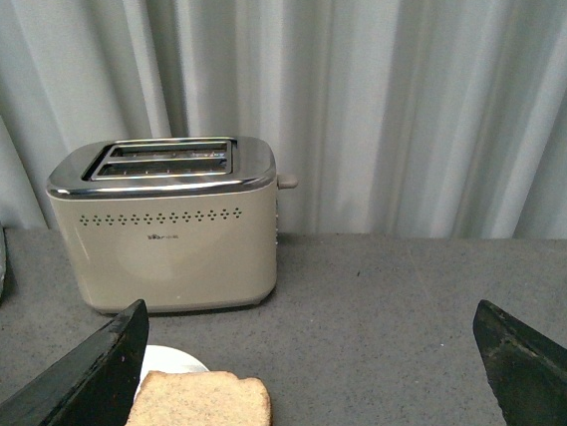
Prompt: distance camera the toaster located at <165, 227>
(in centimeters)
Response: 42.2

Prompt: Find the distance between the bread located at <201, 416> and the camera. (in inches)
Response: 13.6

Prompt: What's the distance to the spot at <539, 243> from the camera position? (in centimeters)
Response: 65.0

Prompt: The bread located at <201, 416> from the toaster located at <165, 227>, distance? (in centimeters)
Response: 19.0

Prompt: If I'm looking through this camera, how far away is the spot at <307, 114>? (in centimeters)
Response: 60.9

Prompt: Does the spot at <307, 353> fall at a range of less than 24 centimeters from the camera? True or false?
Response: false

